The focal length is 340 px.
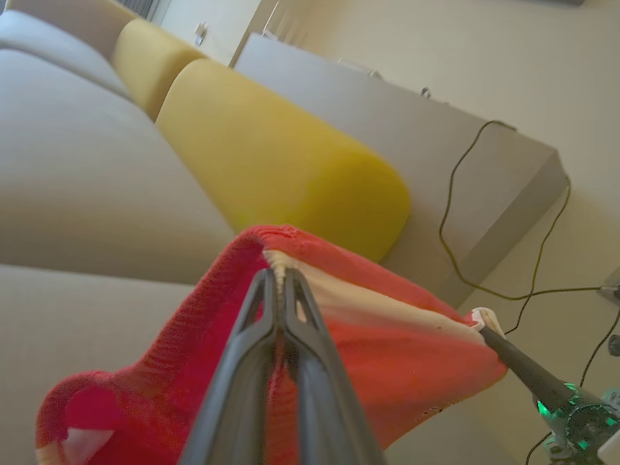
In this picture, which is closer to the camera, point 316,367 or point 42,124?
point 316,367

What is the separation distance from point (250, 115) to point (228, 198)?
0.855 feet

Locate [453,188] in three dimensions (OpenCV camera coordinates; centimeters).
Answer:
(36.0, -11.0, 89.3)

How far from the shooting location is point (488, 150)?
868mm

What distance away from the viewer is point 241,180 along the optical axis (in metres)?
0.948

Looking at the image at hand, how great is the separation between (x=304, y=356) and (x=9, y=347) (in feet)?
0.946

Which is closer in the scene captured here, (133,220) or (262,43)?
(133,220)

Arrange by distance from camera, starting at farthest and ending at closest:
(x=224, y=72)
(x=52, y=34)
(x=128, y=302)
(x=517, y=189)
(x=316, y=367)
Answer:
(x=52, y=34), (x=224, y=72), (x=517, y=189), (x=128, y=302), (x=316, y=367)

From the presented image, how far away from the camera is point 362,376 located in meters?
0.139

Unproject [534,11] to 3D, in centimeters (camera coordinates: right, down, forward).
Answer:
(70.9, -70.0, 113.1)

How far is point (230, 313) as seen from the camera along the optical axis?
0.396 ft

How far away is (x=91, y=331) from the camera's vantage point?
0.293m

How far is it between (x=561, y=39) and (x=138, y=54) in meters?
1.894

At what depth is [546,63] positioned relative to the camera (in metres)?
1.067

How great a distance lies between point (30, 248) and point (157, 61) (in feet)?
4.851

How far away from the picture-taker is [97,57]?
5.928 feet

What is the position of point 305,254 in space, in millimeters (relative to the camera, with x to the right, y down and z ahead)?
(-2, 8, 116)

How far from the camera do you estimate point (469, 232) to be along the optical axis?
0.854 meters

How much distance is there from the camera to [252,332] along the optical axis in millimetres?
81

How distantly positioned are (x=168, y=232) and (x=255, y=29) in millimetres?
1587

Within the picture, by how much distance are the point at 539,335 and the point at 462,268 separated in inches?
10.09

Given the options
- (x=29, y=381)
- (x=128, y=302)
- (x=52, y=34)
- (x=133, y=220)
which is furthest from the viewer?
(x=52, y=34)

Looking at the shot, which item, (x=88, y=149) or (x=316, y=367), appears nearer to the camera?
(x=316, y=367)
